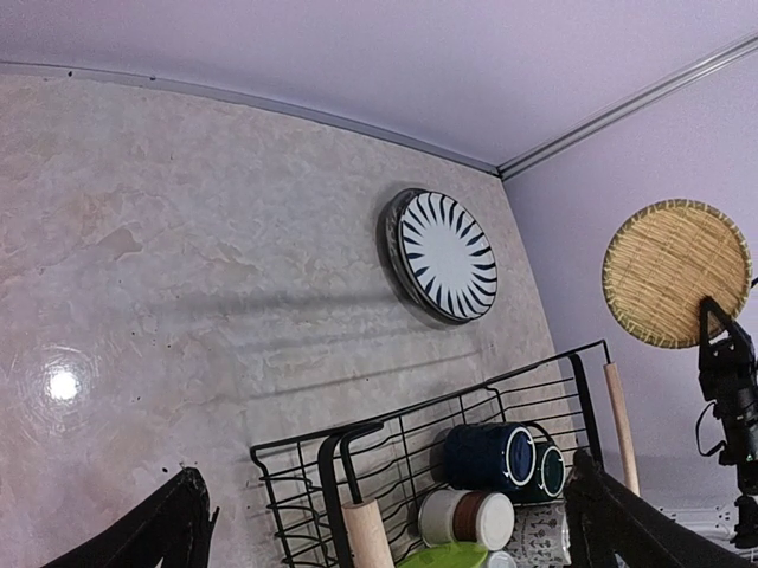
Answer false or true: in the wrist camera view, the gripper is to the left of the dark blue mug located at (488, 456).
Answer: True.
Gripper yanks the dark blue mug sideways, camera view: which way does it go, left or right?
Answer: Left.
